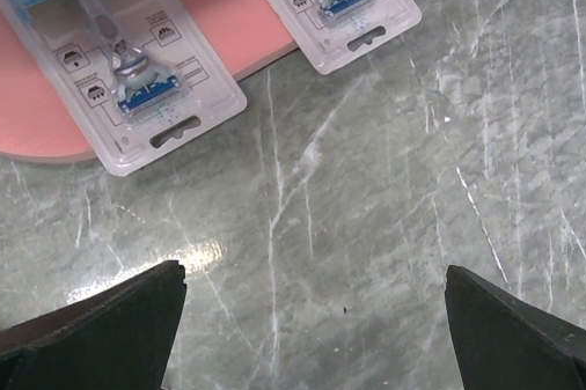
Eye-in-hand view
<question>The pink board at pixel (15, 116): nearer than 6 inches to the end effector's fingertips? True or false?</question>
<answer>False.</answer>
